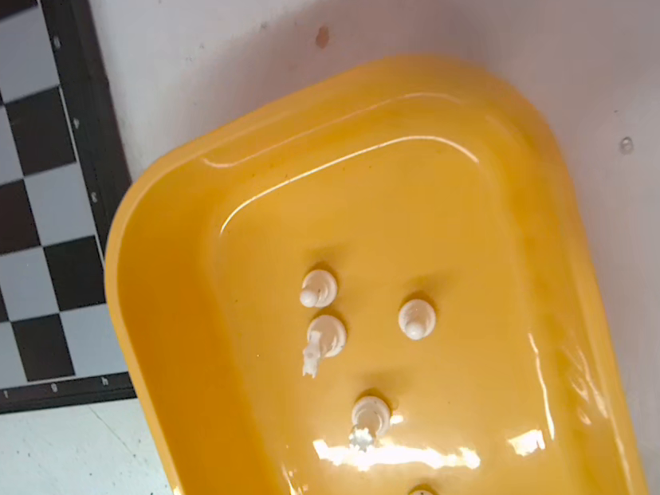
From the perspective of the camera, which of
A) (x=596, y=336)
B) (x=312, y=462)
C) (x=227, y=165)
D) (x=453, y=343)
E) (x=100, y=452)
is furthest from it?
(x=100, y=452)

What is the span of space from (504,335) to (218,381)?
0.13 m

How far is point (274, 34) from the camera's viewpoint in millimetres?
239

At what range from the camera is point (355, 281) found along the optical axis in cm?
23.9

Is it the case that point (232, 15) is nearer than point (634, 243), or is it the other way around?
point (634, 243)

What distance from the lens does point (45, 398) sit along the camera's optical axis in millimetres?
270

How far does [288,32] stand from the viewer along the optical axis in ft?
0.78

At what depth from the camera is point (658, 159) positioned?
21.1cm

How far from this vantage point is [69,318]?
10.24 inches

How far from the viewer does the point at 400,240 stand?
232mm

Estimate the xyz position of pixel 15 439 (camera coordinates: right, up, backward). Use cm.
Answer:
(-18.6, -10.7, -29.8)

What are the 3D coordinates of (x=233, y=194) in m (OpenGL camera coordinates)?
(-0.044, 0.021, -0.241)

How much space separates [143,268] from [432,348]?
0.13m

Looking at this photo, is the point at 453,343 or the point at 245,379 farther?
the point at 245,379

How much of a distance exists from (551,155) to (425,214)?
75mm

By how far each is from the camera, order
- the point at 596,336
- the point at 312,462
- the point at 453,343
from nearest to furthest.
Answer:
the point at 596,336 → the point at 453,343 → the point at 312,462

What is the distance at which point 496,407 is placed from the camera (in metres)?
0.23

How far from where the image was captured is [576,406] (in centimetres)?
21.0

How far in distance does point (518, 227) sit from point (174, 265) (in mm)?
142

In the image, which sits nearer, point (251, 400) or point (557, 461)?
point (557, 461)

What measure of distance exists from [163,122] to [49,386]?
140 mm

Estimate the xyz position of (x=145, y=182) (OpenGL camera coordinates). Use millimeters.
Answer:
(-65, 21, -189)
